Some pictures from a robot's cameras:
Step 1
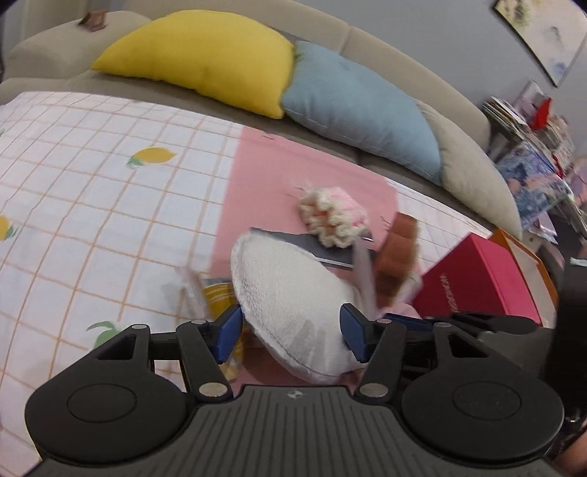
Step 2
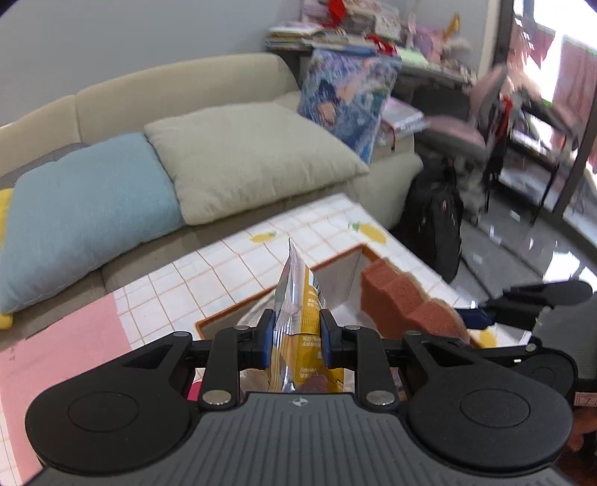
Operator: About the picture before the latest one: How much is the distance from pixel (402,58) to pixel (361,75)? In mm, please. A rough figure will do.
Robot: 663
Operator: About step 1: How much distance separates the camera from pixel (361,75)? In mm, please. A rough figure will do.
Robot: 602
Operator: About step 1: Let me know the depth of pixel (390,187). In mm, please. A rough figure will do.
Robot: 501
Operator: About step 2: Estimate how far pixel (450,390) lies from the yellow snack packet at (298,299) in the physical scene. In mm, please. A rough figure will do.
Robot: 87
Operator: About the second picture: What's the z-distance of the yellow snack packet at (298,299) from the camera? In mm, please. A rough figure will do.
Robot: 134
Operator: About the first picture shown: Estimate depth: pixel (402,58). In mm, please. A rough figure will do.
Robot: 986
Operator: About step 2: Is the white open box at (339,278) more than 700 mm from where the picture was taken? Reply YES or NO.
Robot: NO
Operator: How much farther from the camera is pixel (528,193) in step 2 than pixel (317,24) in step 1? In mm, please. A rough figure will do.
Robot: 516
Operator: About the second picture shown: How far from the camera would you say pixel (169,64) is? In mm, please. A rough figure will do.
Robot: 890
